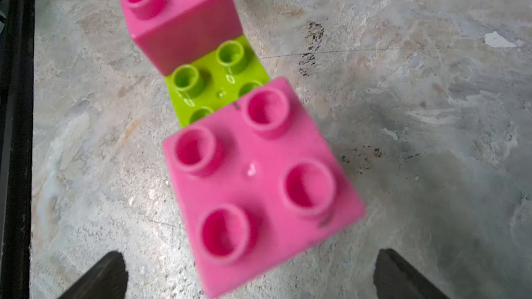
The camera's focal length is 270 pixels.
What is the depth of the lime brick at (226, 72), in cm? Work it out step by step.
Real size ≈ 3.1 cm
Edge pixels: (172, 102), (256, 57)
Size in the image = sqrt((256 - 172)^2 + (102 - 57)^2) = 95 px
Depth = focal length * real size / size in the image = 270 * 3.1 / 95 = 8.8 cm
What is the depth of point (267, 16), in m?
0.27
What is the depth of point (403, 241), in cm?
16.7
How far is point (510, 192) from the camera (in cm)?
16.8
